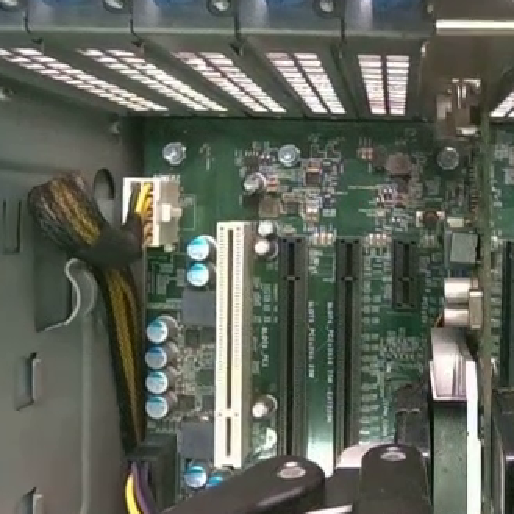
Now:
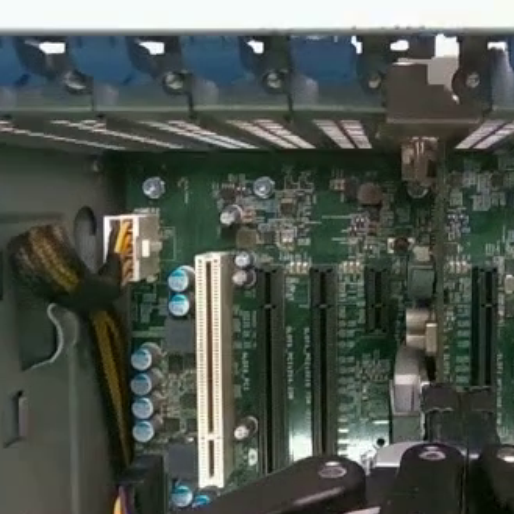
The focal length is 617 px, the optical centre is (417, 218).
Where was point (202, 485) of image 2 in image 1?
[218, 464]
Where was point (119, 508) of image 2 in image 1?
[131, 486]
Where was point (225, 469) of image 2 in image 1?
[242, 448]
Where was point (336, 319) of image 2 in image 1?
[361, 294]
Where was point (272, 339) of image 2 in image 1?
[295, 313]
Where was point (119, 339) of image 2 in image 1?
[135, 308]
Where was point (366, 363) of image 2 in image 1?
[391, 341]
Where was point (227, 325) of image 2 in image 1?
[247, 297]
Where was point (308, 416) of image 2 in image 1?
[329, 396]
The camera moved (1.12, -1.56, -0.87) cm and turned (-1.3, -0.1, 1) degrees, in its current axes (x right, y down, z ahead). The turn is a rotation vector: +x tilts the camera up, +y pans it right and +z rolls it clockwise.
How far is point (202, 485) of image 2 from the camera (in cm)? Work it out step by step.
Same point in image 1: (218, 464)
Lens distortion: small
With the camera's turn undone = (218, 464) rotated by (1.3, 0.1, -1) degrees = (225, 451)
Parallax in y = 451 - 485 = -34 px
Pixels from centre = 451 - 218 = 233 px
Depth = (focal length * move down - pixels from centre * move ahead) / parallax = (617 * (-1.56) - 233 * (-0.87)) / (-34) = (-962.52 - (-202.71)) / (-34) = -759.81 / (-34) = 22.3 cm
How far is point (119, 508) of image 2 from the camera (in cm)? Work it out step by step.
Same point in image 1: (131, 486)
Lens distortion: small
With the camera's turn undone = (131, 486) rotated by (1.3, 0.1, -1) degrees = (140, 474)
Parallax in y = 474 - 508 = -34 px
Pixels from centre = 474 - 218 = 256 px
Depth = (focal length * move down - pixels from centre * move ahead) / parallax = (617 * (-1.56) - 256 * (-0.87)) / (-34) = (-962.52 - (-222.72)) / (-34) = -739.8 / (-34) = 21.8 cm
